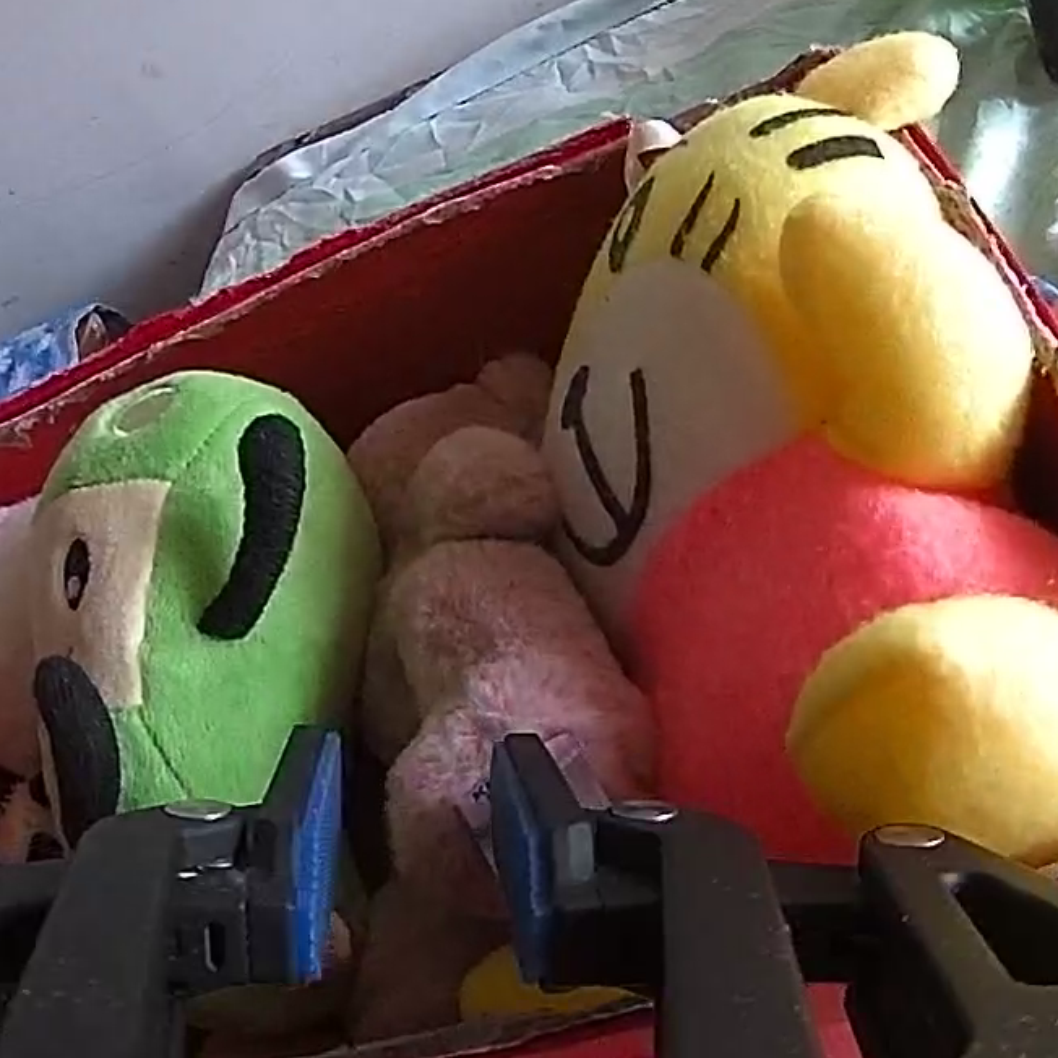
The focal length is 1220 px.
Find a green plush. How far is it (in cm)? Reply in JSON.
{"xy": [200, 555], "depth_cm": 22.2}
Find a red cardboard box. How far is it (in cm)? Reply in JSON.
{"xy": [380, 313], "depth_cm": 29.1}
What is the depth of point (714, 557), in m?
0.18
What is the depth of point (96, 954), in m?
0.07
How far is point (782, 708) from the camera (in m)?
0.16
